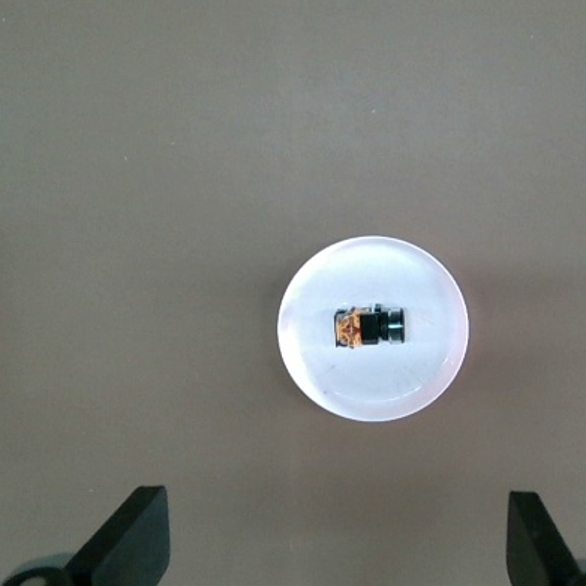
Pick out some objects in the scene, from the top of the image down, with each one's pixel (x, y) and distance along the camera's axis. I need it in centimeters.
- small black orange bottle: [357, 327], 55.1 cm
- white plate: [384, 381], 58.9 cm

